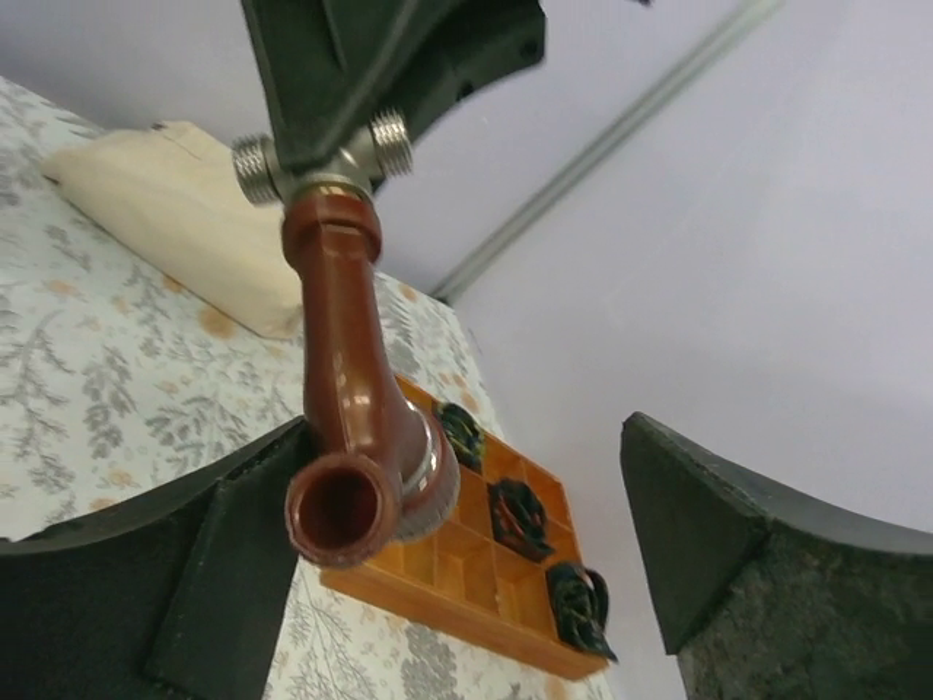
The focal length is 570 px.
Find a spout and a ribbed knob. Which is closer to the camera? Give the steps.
Spout: pixel (338, 528), depth: about 10.2 cm
Ribbed knob: pixel (251, 164), depth: about 15.8 cm
Compare the depths: 10.2 < 15.8
Answer: spout
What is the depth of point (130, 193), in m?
0.526
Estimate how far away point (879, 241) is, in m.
0.645
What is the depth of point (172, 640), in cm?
7.3
